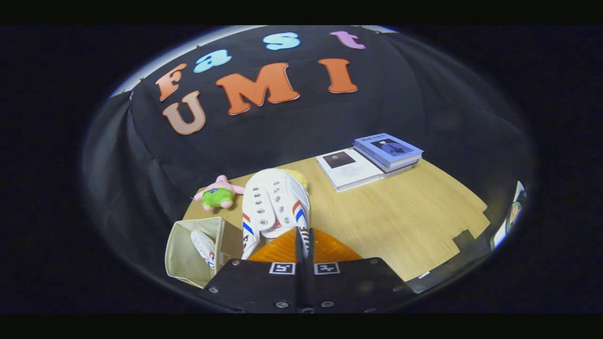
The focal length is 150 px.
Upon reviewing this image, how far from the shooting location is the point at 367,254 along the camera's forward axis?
0.291 m

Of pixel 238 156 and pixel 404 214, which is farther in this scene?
pixel 238 156

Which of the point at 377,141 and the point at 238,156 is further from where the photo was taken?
the point at 238,156

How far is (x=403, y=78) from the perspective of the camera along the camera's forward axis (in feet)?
1.968

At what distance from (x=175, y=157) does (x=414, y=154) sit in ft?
4.049

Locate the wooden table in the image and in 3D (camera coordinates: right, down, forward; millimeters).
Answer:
[405,221], at (263, 139, 331)

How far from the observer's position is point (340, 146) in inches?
33.09

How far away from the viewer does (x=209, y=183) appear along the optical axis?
86.4 centimetres

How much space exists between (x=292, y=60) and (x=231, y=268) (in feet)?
2.643

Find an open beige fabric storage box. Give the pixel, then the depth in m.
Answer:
[188,254], 0.280 m

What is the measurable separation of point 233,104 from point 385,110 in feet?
2.654

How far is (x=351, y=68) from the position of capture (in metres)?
0.567

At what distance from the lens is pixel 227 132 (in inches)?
27.13

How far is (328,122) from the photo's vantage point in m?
0.743

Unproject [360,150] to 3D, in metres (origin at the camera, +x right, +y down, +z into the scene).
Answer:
(0.237, -0.126, 0.632)

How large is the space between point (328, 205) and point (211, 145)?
2.303 ft

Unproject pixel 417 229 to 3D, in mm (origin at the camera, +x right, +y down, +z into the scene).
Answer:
(285, 156, 296)

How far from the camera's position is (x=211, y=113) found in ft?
1.983

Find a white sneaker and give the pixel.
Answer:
(275, 202)

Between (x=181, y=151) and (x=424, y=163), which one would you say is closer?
(x=424, y=163)
